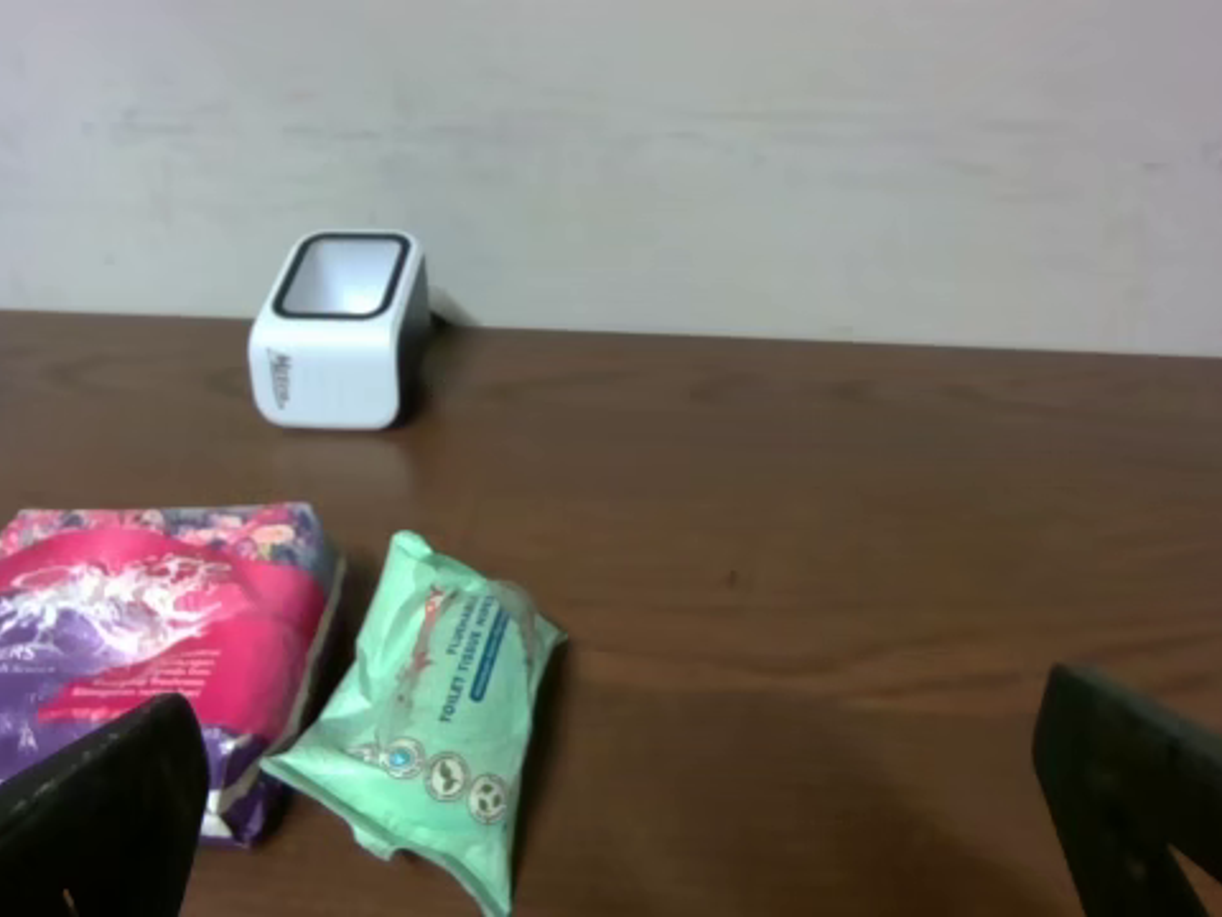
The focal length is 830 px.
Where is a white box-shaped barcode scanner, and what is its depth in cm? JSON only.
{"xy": [344, 319], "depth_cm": 46.4}
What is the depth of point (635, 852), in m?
0.257
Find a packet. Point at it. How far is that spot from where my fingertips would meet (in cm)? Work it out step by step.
Where the fingertips would meet: at (599, 758), depth ≈ 9.5 cm
Packet: at (408, 755), depth ≈ 24.3 cm
Ahead = object depth − fingertip depth = 24.3 − 9.5 = 14.8 cm
Right of the fingertips ≈ -5.7 cm
Down from the fingertips ≈ 5.4 cm
Total distance = √(ahead² + right² + down²) = √(14.8² + (-5.7)² + 5.4²) = 16.8 cm
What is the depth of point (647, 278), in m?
0.576
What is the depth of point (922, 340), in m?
0.572
